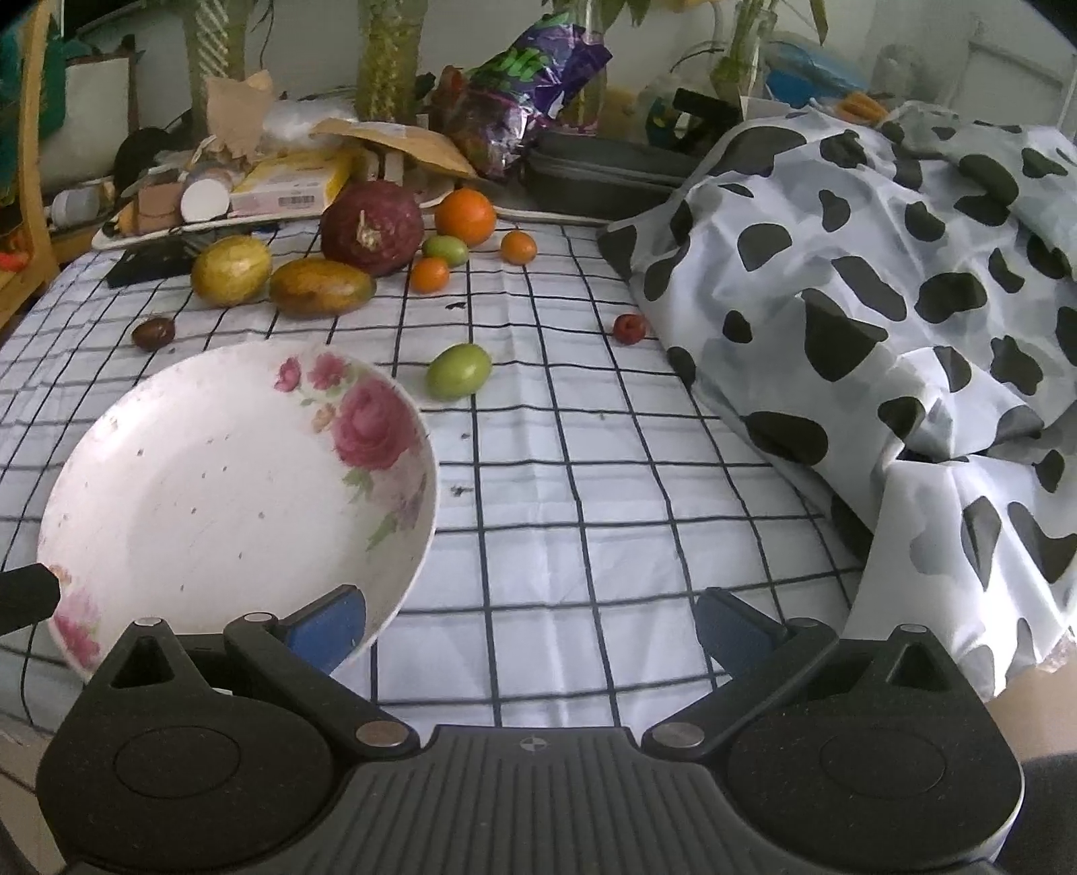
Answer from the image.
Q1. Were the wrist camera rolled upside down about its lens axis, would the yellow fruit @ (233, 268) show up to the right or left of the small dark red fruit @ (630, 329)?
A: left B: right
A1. B: right

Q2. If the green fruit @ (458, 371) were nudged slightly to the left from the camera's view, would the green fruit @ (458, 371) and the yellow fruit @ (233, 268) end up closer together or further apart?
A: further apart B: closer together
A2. B: closer together

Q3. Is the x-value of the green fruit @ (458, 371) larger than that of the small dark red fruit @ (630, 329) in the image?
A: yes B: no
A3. B: no

